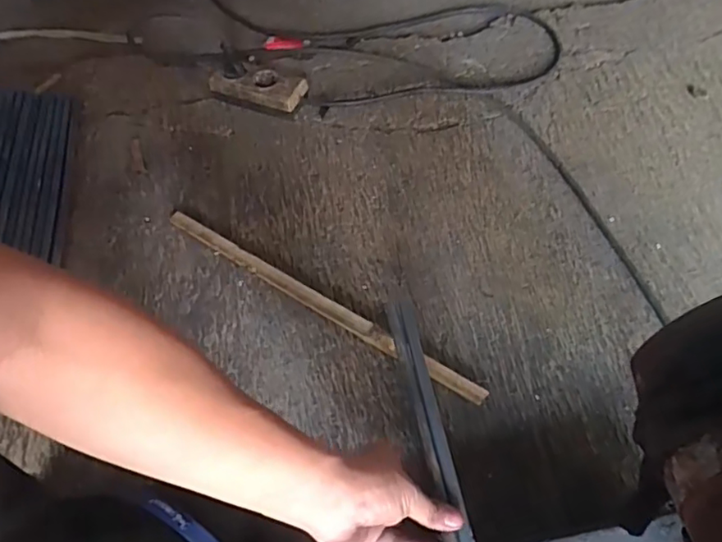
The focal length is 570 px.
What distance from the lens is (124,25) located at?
0.960 meters

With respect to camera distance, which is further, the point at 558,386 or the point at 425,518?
the point at 558,386

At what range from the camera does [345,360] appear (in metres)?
0.614

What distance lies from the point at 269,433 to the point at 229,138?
557 millimetres

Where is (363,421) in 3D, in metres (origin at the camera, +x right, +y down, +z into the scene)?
(0.003, 0.153, 0.577)

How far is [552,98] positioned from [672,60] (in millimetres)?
225

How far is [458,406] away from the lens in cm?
58.4

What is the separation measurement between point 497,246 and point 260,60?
0.497m

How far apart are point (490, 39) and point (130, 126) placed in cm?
59.5

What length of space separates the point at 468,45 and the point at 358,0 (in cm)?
22.2

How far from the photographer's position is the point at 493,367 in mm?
608

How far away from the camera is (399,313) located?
530 mm

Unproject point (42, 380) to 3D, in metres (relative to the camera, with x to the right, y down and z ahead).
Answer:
(-0.157, 0.054, 0.278)

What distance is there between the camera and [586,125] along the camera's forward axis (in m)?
0.821

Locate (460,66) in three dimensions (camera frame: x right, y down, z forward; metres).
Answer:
(0.156, -0.320, 0.887)

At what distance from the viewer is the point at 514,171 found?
0.770 meters

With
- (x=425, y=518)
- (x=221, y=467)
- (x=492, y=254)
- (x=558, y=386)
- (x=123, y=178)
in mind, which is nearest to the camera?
(x=221, y=467)

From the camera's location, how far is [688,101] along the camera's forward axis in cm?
84.4

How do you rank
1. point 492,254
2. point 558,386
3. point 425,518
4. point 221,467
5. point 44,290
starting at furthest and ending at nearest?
1. point 492,254
2. point 558,386
3. point 425,518
4. point 221,467
5. point 44,290

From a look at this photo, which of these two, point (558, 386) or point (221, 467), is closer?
point (221, 467)

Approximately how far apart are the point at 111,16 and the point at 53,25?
112 mm

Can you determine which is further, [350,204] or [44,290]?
[350,204]

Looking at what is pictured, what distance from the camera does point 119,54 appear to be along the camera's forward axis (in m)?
0.945
